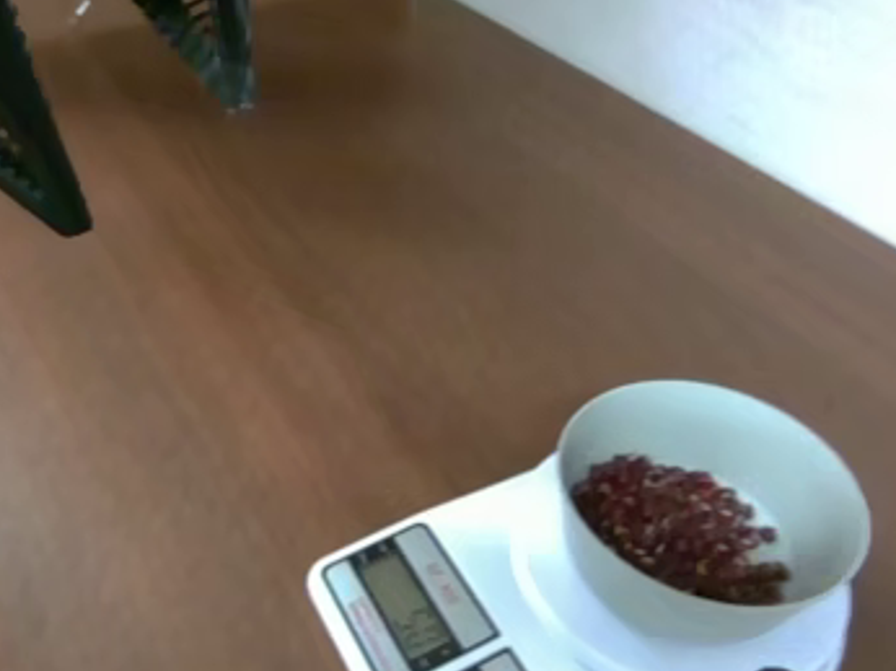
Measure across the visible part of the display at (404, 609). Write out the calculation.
True span: about 5.3 cm
Endpoints: (370, 555), (432, 651)
Apparent span = sqrt((432 - 370)^2 + (651 - 555)^2) = 114 px
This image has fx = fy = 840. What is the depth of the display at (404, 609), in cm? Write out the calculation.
Distance = focal length * true span / apparent span = 840 * 5.3 / 114 = 39.1 cm
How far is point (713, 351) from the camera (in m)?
0.530
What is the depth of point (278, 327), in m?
0.546
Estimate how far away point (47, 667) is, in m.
0.374
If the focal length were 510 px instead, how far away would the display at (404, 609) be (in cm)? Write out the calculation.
Distance = focal length * true span / apparent span = 510 * 5.3 / 114 = 23.7 cm
